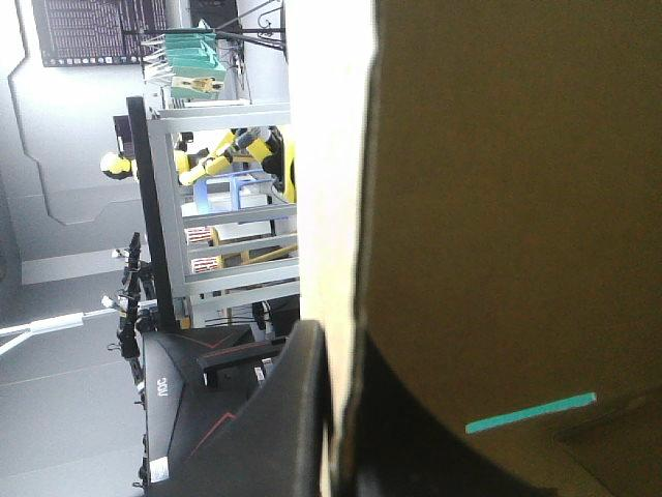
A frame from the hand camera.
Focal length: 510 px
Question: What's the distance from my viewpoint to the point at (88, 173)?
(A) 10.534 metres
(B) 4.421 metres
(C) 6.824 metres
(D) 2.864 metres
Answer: B

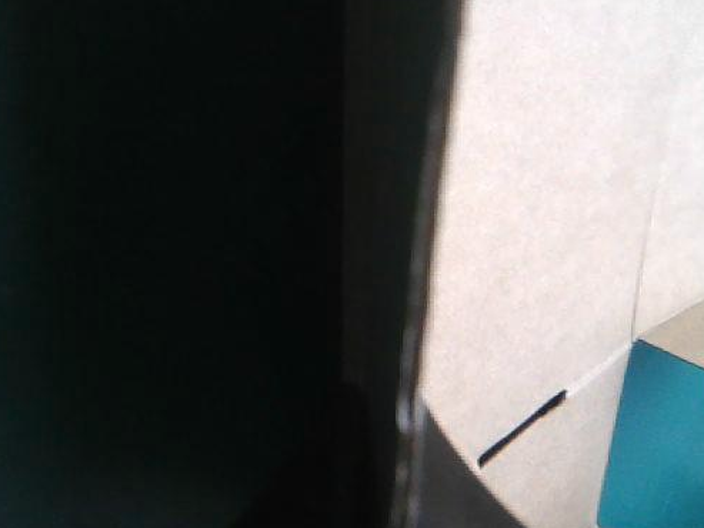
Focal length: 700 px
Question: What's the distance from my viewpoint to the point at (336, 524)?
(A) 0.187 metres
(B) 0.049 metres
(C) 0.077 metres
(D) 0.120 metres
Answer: C

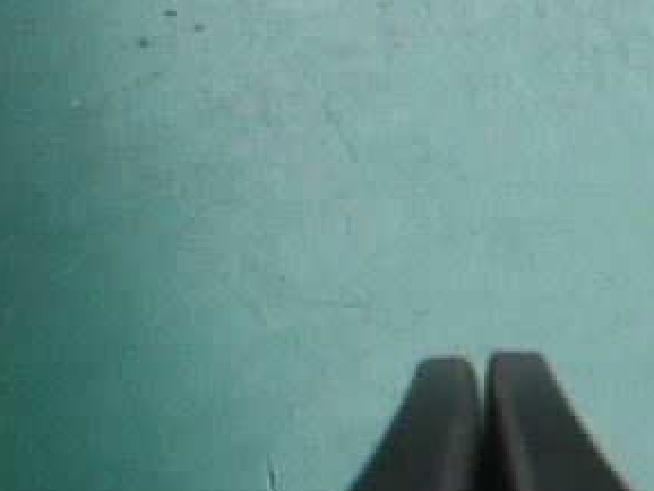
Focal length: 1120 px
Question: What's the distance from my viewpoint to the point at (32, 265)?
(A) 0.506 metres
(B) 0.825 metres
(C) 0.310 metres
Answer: C

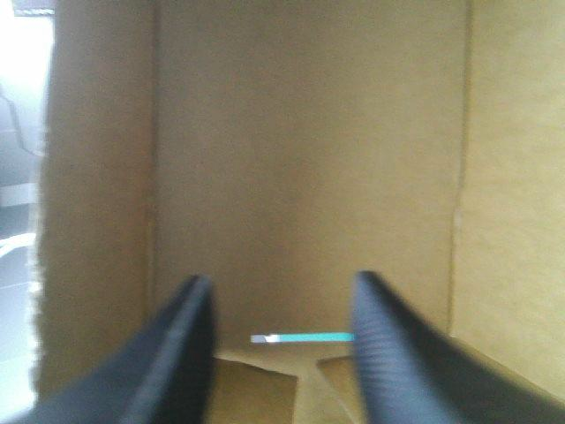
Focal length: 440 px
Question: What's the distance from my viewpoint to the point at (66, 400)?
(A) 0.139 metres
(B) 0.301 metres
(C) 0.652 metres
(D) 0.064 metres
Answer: D

